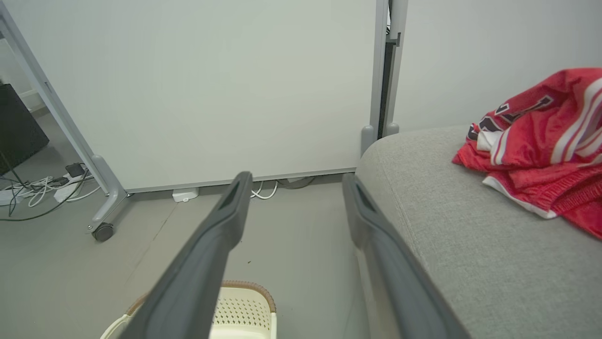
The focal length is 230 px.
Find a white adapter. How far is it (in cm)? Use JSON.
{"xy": [63, 192], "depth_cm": 103.0}
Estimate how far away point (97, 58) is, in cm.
61.1
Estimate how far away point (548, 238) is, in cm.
21.9
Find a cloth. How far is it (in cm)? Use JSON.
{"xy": [534, 141], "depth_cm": 24.0}
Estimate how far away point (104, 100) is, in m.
0.681
